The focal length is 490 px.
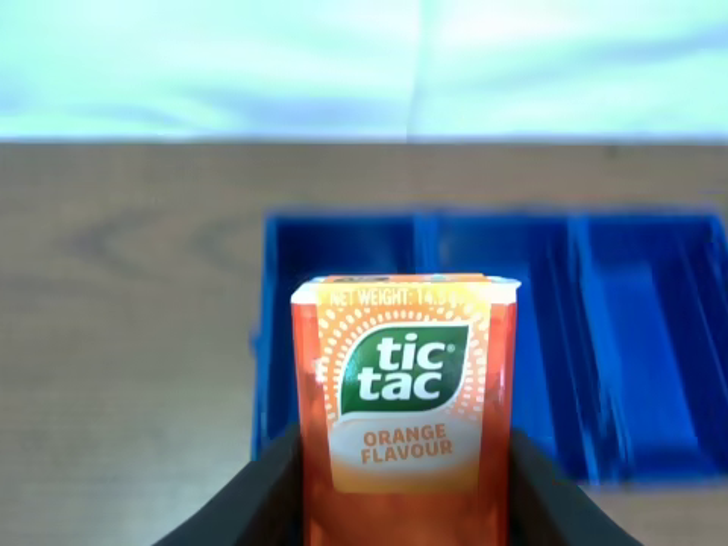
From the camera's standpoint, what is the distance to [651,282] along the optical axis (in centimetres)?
36.3

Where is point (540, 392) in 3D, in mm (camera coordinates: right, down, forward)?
(126, 85, 341)

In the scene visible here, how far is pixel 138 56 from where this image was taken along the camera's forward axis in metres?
0.343

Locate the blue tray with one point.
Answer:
(649, 349)

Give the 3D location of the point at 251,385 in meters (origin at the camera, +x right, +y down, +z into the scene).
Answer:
(-0.077, 0.078, 0.346)

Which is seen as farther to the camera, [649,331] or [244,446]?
[649,331]

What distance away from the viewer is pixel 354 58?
33.6cm

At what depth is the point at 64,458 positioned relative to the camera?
12.82 inches

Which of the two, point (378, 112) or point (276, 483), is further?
point (378, 112)

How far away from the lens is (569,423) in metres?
0.308

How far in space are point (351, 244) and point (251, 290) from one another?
0.096 meters

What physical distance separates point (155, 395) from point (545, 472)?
0.322m

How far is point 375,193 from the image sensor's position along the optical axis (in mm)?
410

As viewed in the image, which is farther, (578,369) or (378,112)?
(378,112)

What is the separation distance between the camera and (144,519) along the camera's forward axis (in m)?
0.311

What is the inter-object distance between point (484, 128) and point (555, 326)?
0.179 meters

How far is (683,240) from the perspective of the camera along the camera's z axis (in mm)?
320
